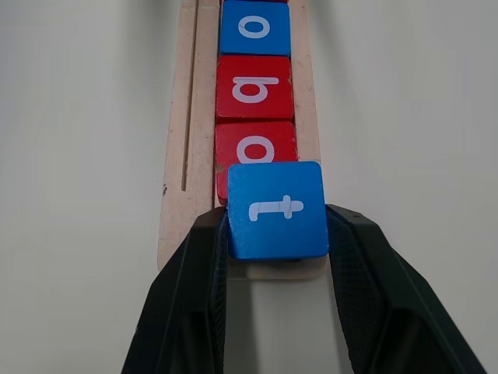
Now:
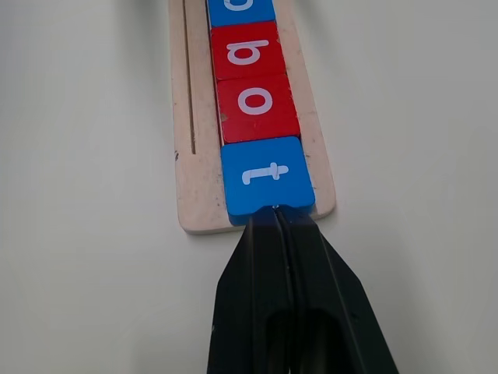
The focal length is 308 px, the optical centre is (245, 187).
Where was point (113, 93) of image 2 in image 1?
[107, 107]
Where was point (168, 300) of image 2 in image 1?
hidden
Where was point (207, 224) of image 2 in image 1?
hidden
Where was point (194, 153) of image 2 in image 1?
[183, 189]
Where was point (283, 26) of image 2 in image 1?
[298, 59]
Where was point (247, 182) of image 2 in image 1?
moved
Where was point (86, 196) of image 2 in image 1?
[63, 219]
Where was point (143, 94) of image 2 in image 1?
[139, 112]
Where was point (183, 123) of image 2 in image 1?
[176, 154]
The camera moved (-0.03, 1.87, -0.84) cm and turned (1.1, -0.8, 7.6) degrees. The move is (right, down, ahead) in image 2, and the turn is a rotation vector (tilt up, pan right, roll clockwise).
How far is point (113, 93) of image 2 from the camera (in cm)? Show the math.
In image 1: (107, 107)
Lens distortion: small
Without the rotation = (107, 107) rotated by (-1.1, 0.8, -7.6) degrees = (104, 132)
Shift in y = 132 - 93 = 39 px
Pixels from centre = 132 - 187 = -55 px
Depth = (focal length * move down - pixels from centre * move ahead) / shift = (308 * 1.87 - (-55) * (-0.84)) / 39 = (575.96 - 46.2) / 39 = 529.76 / 39 = 13.6 cm
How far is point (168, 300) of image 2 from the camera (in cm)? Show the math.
In image 1: hidden, so can't triangulate
Depth: about 10.6 cm
